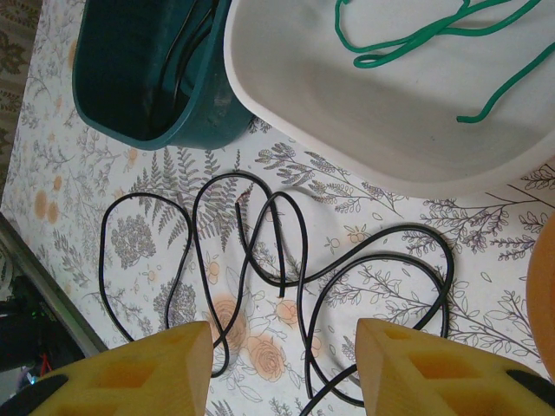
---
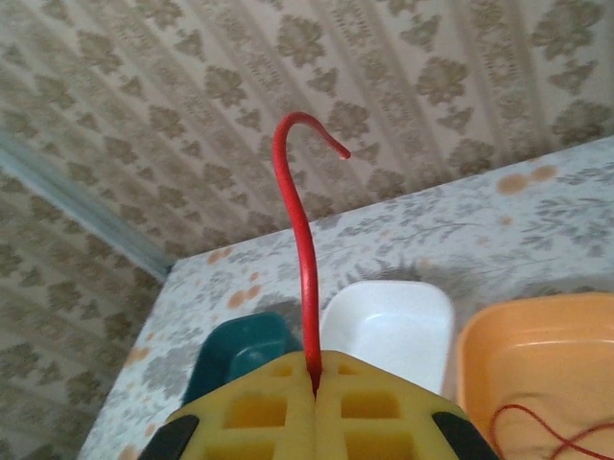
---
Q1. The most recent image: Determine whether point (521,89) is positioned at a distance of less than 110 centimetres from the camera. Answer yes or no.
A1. yes

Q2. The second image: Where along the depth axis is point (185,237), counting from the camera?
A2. ~89.0 centimetres

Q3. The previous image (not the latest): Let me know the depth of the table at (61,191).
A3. ~42.0 centimetres

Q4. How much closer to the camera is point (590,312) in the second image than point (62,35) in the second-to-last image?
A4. 11.4 centimetres

